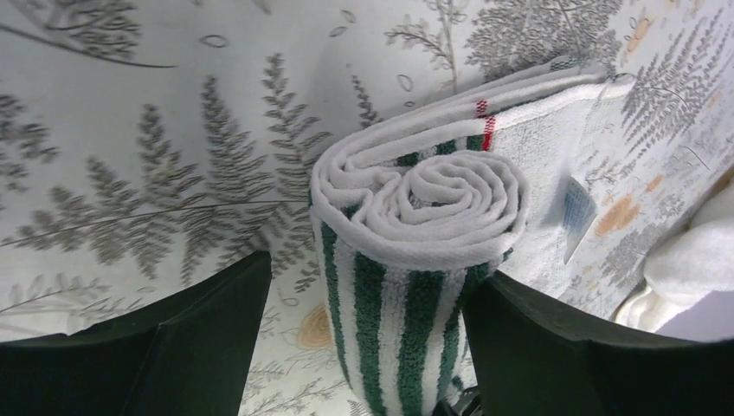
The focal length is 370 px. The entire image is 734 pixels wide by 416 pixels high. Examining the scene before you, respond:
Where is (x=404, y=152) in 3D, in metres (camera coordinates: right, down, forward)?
(0.013, -0.021, 0.134)

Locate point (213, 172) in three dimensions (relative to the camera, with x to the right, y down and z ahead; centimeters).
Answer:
(-5.0, -1.3, 11.9)

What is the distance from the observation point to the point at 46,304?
0.377 feet

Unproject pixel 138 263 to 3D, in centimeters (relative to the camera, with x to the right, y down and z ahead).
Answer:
(-7.7, 1.8, 12.3)

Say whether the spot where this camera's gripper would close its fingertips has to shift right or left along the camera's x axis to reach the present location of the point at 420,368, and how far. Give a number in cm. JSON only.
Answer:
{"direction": "right", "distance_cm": 2.2}

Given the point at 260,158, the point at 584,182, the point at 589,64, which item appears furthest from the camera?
the point at 584,182

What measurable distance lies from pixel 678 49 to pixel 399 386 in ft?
0.864

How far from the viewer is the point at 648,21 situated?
0.197 meters

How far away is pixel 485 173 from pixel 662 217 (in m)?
0.450

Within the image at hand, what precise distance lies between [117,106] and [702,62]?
1.148ft

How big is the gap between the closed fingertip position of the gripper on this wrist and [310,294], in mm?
43

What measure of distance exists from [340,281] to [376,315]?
0.053 ft

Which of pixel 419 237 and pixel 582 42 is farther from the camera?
pixel 582 42

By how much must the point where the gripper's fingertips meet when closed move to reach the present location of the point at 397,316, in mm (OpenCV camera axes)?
(12, 14, -29)

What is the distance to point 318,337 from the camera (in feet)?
0.665

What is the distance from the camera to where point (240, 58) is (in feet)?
0.342

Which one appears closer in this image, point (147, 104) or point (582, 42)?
point (147, 104)

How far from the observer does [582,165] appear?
0.252 metres

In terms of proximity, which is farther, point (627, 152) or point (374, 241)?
point (627, 152)

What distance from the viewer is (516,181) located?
0.396ft

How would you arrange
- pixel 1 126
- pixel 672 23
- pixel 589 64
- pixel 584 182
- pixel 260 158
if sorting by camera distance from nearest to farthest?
1. pixel 1 126
2. pixel 260 158
3. pixel 589 64
4. pixel 672 23
5. pixel 584 182

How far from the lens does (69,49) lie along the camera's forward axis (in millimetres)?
85

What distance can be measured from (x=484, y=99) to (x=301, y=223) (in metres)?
0.088

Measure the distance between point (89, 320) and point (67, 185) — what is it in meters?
0.053

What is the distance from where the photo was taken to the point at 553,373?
0.073m

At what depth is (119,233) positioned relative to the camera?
114 mm

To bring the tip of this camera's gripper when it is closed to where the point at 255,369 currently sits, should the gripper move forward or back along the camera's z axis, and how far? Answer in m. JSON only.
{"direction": "forward", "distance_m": 0.041}
